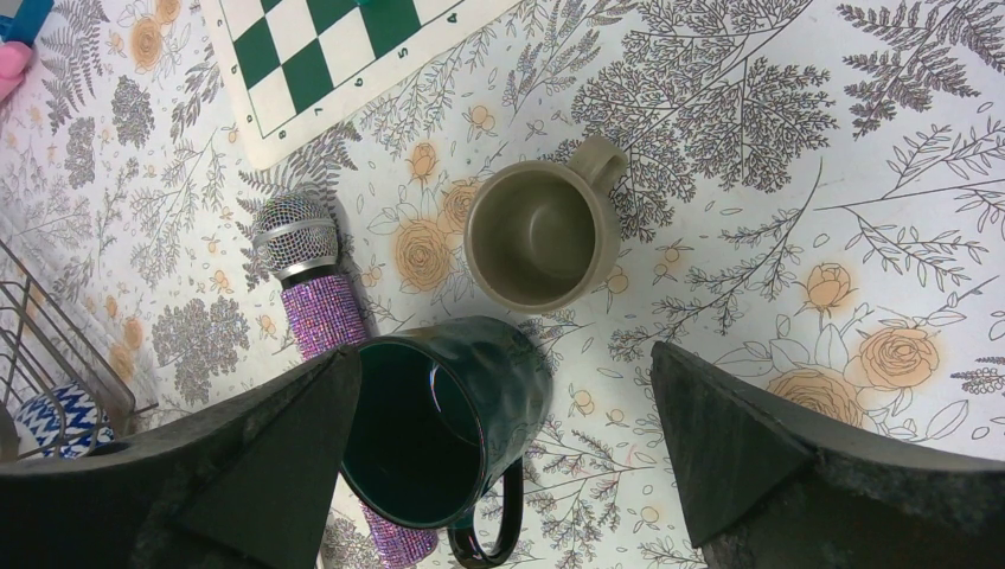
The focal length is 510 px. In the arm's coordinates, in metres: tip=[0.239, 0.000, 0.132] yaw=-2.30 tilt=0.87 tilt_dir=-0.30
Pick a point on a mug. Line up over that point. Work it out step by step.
Mug: pixel (542, 231)
Going straight down, the gripper lands at: (619, 301)
Offset right in the image ≈ -0.039 m
Offset up in the image ≈ 0.036 m
Image right, in the arm's axes = (cos(yaw), sin(yaw)) = (cos(-2.30), sin(-2.30)) = (-0.666, -0.746)
Image up, in the arm's axes = (-sin(yaw), cos(yaw)) = (0.746, -0.666)
Move = offset right * image right + offset up * image up = -0.039 * (-0.666, -0.746) + 0.036 * (0.746, -0.666) = (0.053, 0.005) m
Target = tip + move = (0.239, 0.000) + (0.053, 0.005) = (0.292, 0.005) m
Length of the move = sqrt(0.053^2 + 0.005^2) = 0.053 m
Lined up to begin with (within 0.02 m)? 0.053 >= 0.02, so no
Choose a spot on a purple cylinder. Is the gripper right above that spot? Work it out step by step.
Purple cylinder: pixel (319, 301)
Going straight down, the gripper lands at: (619, 301)
Offset right in the image ≈ -0.172 m
Offset up in the image ≈ -0.003 m
Image right, in the arm's axes = (cos(yaw), sin(yaw)) = (cos(-2.30), sin(-2.30)) = (-0.666, -0.746)
Image up, in the arm's axes = (-sin(yaw), cos(yaw)) = (0.746, -0.666)
Move = offset right * image right + offset up * image up = -0.172 * (-0.666, -0.746) + (-0.003) * (0.746, -0.666) = (0.112, 0.130) m
Target = tip + move = (0.239, 0.000) + (0.112, 0.130) = (0.351, 0.130) m
Length of the move = sqrt(0.112^2 + 0.130^2) = 0.172 m
Lined up (within 0.02 m)? 0.172 >= 0.02, so no
